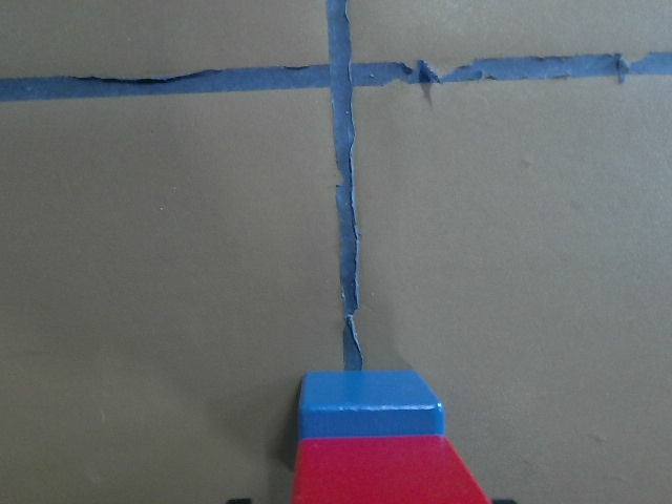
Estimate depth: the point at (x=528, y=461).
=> The camera is 0.220m from the point at (x=528, y=461).
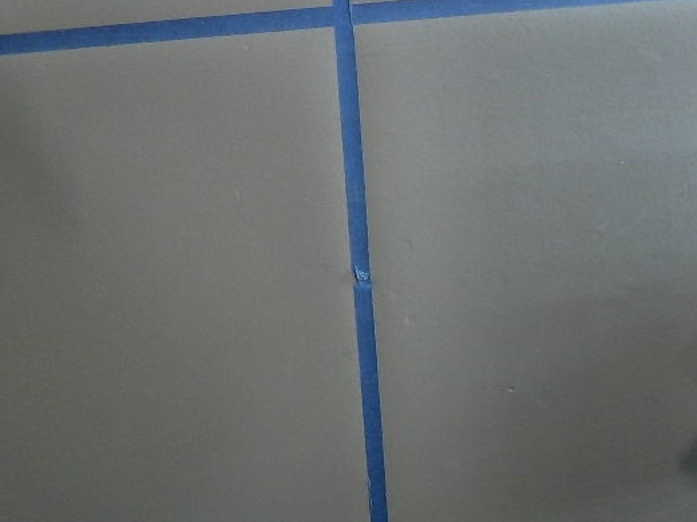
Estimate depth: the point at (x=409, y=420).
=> The camera is 0.345m from the point at (x=409, y=420).
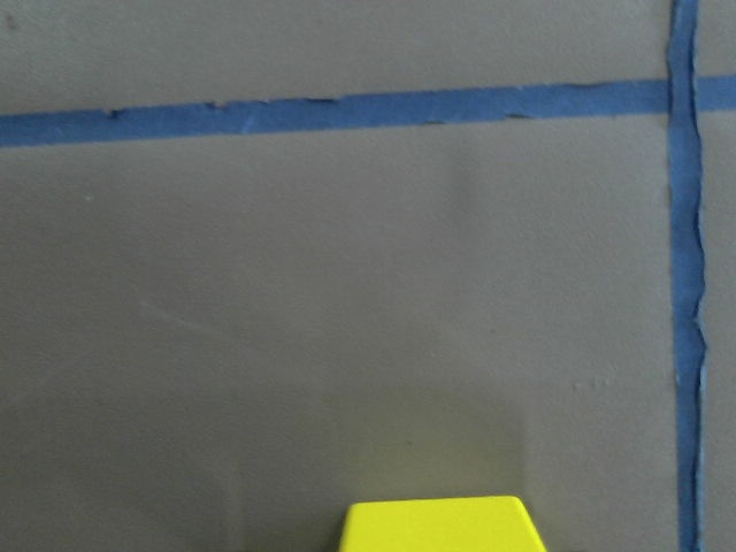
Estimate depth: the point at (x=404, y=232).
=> The camera is 0.156m from the point at (x=404, y=232).
